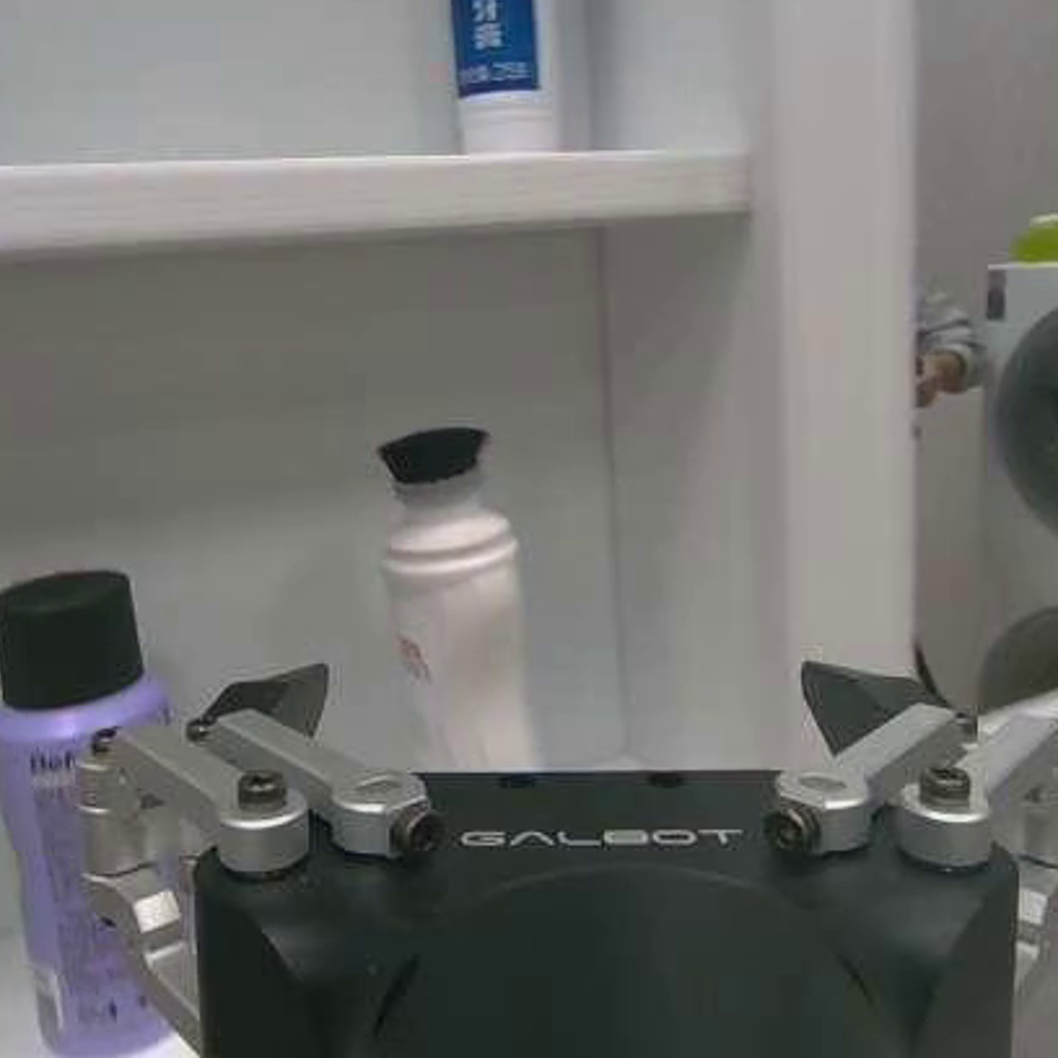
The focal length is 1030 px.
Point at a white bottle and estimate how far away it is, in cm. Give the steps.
Position in the image: (452, 631)
Edge pixels: (390, 606), (521, 593)
Apparent size = √((521 − 390)² + (606 − 593)²) = 132 px
Real size ≈ 3.8 cm
Depth = focal length × real size ÷ apparent size = 1030 × 3.8 ÷ 132 = 29.7 cm
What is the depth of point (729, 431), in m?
0.313
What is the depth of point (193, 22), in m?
0.306
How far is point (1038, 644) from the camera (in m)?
1.749
